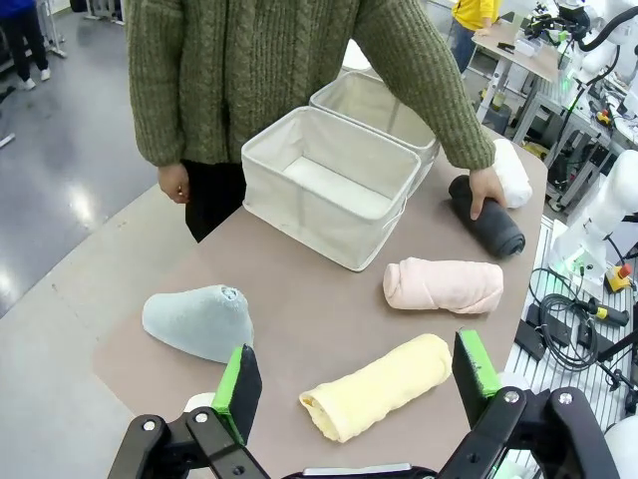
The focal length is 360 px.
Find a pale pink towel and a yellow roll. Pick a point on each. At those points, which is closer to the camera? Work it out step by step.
Pale pink towel: at (460, 286), depth ≈ 57.6 cm
Yellow roll: at (344, 406), depth ≈ 43.6 cm
Depths: 43.6 < 57.6
Closer to the camera: yellow roll
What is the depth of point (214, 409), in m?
0.10
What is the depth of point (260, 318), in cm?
57.6
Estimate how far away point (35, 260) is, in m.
1.54
